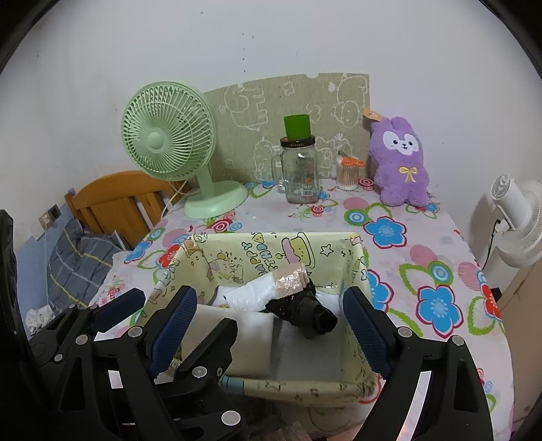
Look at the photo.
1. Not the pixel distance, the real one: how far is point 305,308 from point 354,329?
9.3 centimetres.
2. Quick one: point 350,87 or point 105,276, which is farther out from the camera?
Point 105,276.
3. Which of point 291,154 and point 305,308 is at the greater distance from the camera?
Point 291,154.
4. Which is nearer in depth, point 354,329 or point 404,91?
Point 354,329.
